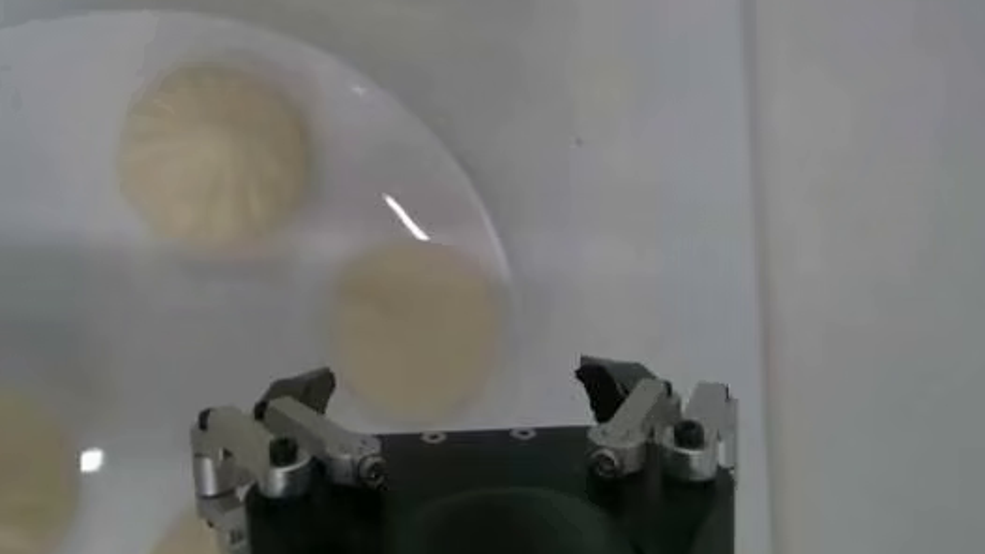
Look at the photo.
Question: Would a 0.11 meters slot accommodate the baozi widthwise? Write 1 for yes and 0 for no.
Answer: 1

